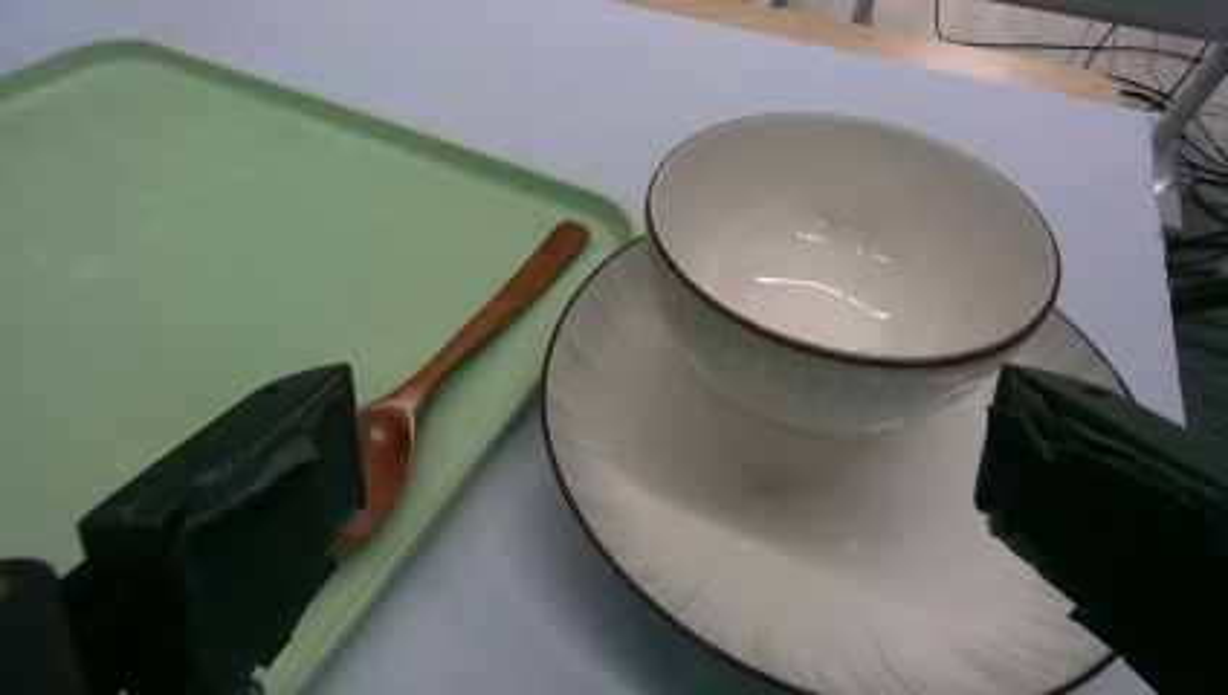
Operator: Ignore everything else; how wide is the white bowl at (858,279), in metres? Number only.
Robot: 0.107
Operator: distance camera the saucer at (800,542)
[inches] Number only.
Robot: 7.2
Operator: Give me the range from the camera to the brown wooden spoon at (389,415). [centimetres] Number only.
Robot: 20.5
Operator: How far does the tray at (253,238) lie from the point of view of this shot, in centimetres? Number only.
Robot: 27.9
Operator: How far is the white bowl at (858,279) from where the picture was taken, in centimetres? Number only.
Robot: 22.8
